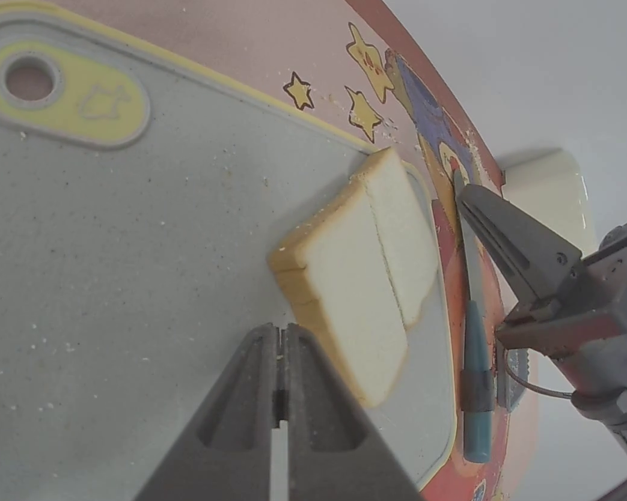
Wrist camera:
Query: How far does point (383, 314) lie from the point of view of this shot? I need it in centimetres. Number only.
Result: 13.0
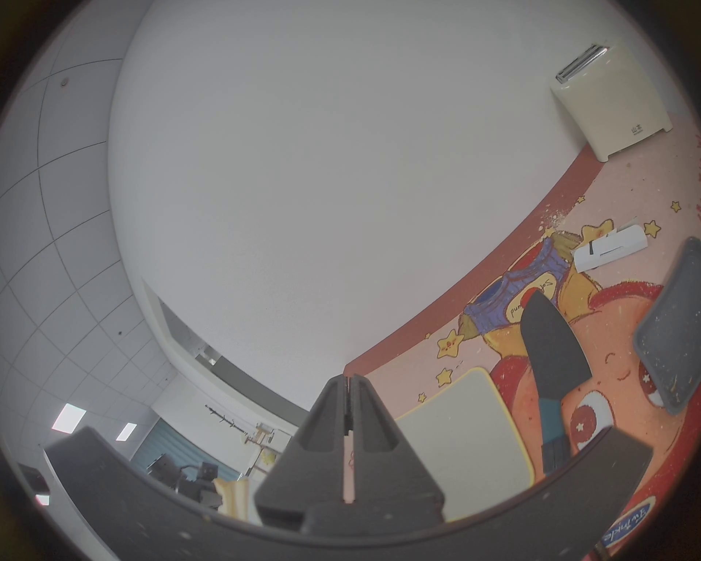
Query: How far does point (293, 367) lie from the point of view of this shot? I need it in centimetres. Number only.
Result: 87.5
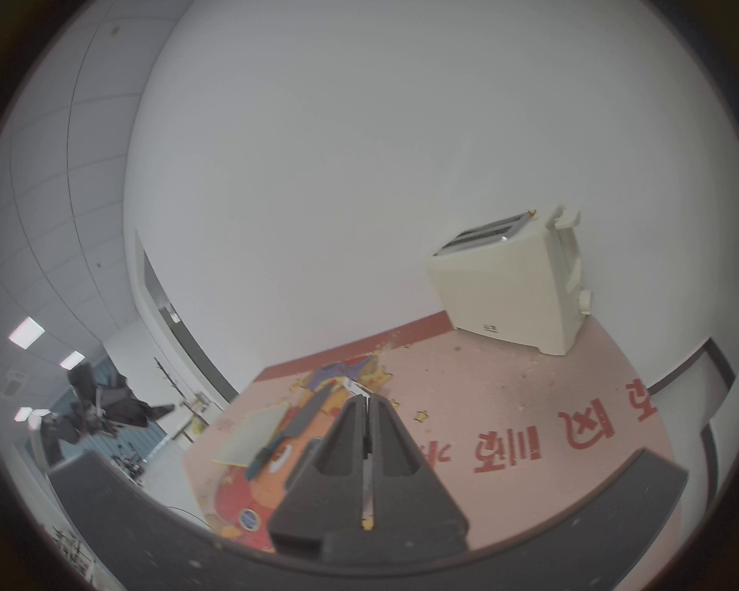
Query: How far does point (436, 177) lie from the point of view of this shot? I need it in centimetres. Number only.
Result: 33.3
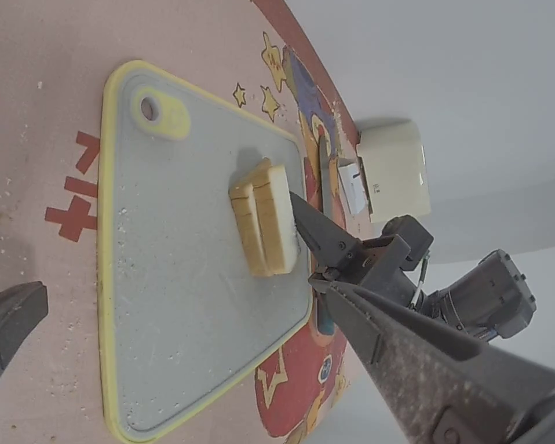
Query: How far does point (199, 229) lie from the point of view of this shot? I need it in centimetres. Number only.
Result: 16.7
